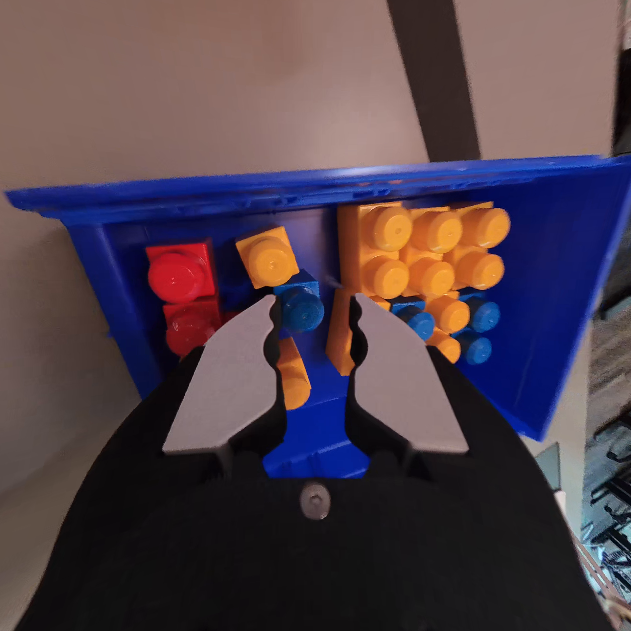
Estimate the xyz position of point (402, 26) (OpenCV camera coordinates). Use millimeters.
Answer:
(57, -190, 174)

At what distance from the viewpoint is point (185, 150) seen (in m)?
0.17

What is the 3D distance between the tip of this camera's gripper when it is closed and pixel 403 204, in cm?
12.8

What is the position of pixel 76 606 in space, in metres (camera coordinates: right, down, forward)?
(-0.034, 0.042, 0.038)

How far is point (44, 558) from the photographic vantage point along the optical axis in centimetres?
24.3

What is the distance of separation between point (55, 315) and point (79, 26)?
0.16 m

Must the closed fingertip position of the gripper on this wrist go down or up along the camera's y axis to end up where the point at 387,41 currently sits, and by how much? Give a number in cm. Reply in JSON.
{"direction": "up", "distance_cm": 17.2}

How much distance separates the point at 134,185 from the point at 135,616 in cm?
10.1

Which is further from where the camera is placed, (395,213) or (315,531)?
(395,213)

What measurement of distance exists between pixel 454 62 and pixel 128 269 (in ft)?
0.85

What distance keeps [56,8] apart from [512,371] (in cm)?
37.8

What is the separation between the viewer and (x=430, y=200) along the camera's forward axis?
0.22 m

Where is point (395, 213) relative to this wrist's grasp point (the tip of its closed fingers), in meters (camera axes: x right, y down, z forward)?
(0.047, -0.052, 0.013)

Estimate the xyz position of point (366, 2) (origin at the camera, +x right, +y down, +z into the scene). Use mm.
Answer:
(32, -194, 164)

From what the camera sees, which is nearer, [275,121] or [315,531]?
[315,531]

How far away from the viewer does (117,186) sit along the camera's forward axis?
0.08m

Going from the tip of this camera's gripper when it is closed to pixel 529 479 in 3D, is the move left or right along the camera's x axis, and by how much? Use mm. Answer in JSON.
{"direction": "right", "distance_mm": 46}

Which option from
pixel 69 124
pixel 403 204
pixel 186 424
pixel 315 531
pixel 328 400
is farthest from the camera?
pixel 328 400

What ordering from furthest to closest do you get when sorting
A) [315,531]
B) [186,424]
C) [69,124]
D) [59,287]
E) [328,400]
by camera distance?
[328,400] > [59,287] > [69,124] > [186,424] > [315,531]

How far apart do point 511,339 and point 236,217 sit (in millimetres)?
246

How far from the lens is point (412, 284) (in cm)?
19.6

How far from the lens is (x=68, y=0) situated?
131 millimetres

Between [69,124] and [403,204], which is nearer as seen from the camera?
[69,124]

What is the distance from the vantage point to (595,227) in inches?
6.43

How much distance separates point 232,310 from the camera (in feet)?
0.68

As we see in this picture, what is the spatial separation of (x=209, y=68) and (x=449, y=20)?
165mm

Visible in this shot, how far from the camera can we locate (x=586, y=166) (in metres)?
0.13
